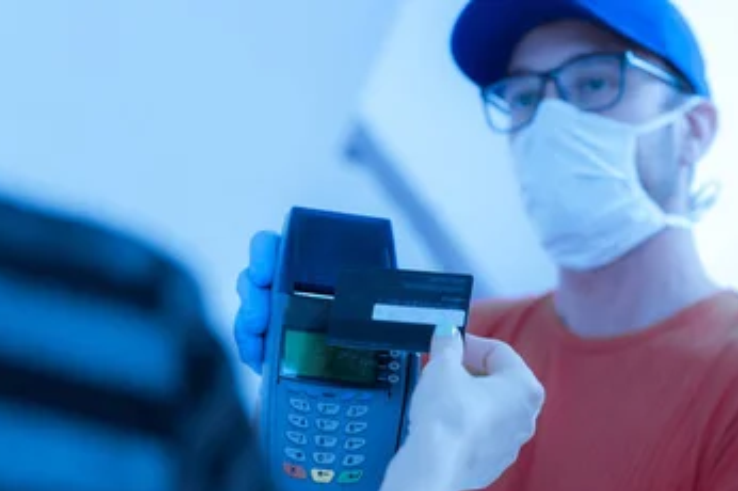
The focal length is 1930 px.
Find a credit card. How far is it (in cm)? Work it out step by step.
Pixel: (395, 308)
Edges: (329, 317), (470, 297)
Size in pixels = sqrt((470 - 329)^2 + (317 - 297)^2) = 142 px
Real size: about 8.1 cm
Distance = focal length * real size / size in pixels = 1930 * 8.1 / 142 = 110.1 cm
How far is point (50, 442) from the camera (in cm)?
75.1
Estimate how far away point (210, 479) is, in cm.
78.1
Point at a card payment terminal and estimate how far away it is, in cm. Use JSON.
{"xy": [331, 374], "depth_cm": 117.5}
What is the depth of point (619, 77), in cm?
166.2
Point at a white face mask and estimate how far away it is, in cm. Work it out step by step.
Pixel: (589, 184)
Edges: (549, 99), (621, 255)
Size in pixels = sqrt((621 - 549)^2 + (255 - 99)^2) = 172 px
Real size: about 15.2 cm
Distance = focal length * real size / size in pixels = 1930 * 15.2 / 172 = 170.6 cm
